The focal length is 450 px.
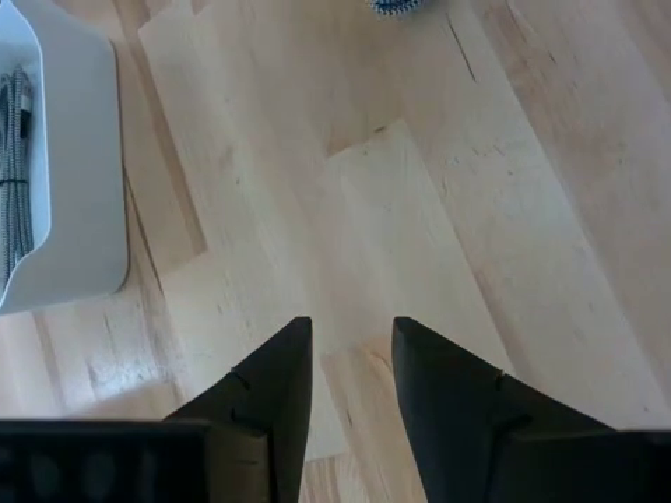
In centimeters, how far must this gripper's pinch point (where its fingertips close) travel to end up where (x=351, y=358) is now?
12.0

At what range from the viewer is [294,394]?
7.7cm

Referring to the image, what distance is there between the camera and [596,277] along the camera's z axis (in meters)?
0.18

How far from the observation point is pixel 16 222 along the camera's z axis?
12.35 inches

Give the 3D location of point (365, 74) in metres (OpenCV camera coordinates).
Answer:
(0.014, -0.087, 0.223)

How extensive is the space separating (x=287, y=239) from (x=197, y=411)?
0.595 ft

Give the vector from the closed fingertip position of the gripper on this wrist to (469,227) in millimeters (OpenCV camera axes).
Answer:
(55, -31, 94)

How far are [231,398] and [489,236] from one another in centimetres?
16.0

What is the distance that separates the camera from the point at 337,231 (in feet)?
0.75

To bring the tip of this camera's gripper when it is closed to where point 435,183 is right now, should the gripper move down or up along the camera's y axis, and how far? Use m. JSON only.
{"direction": "up", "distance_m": 0.051}

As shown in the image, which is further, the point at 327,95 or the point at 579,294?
the point at 327,95

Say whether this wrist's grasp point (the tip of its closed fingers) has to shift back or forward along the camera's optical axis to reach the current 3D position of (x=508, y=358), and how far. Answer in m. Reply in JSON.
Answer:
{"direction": "forward", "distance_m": 0.087}

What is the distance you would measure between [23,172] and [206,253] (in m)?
0.17

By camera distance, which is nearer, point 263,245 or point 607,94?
point 607,94

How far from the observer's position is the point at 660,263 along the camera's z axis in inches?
6.95

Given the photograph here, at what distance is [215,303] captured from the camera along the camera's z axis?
0.26 m

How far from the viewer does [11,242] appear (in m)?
0.31

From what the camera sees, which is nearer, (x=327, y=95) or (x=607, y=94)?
(x=607, y=94)

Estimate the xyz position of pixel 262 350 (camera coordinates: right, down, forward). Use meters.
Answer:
(-0.014, 0.019, 0.086)

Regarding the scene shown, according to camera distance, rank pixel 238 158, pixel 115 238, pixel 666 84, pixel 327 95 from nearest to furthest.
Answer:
pixel 666 84 → pixel 327 95 → pixel 238 158 → pixel 115 238

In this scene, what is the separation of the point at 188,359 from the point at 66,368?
0.12 metres

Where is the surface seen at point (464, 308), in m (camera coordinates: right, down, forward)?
(0.057, 0.025, 0.204)

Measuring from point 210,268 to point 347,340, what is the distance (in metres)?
0.09

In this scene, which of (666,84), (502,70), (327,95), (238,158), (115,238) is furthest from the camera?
(115,238)

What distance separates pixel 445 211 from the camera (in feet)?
0.68

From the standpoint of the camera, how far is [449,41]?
20.8cm
